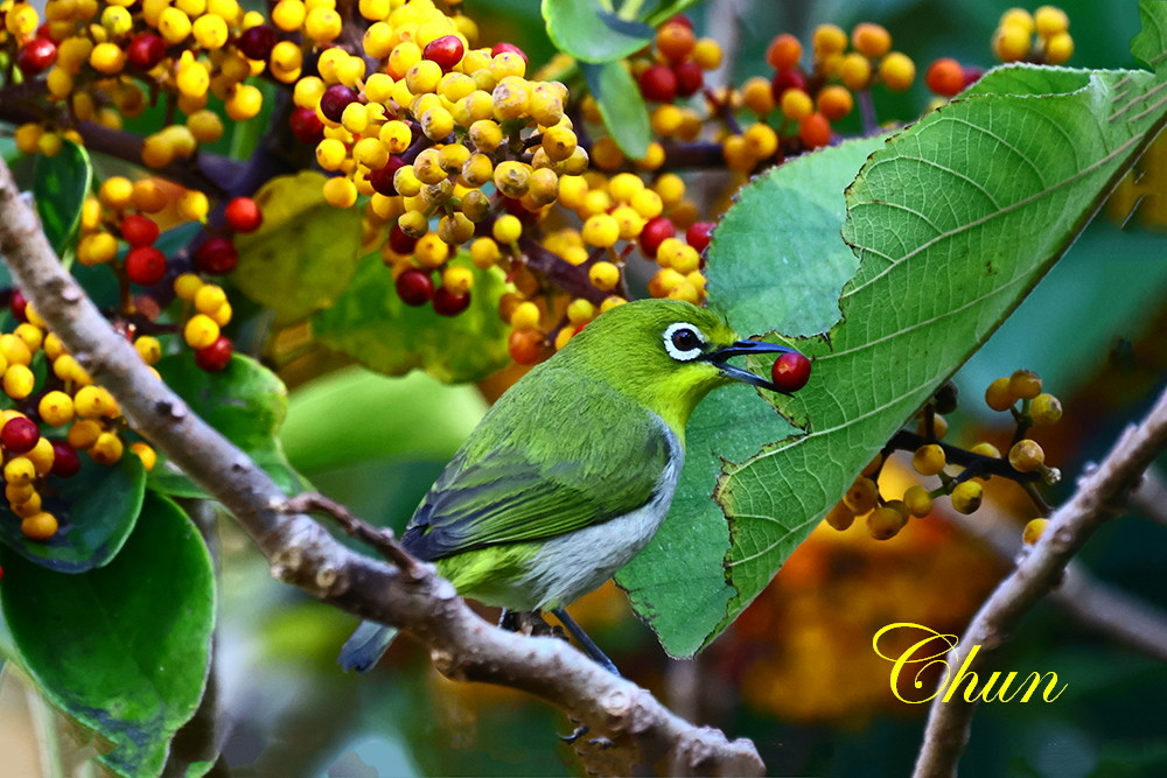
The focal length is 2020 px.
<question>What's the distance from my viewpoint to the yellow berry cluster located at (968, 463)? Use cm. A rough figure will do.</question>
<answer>Approximately 34 cm</answer>
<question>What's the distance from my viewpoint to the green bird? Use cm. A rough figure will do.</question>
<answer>Approximately 39 cm</answer>
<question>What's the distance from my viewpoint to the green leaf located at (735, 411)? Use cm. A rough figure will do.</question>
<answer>Approximately 37 cm</answer>
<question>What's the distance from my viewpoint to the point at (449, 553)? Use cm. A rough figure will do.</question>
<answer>Approximately 37 cm</answer>
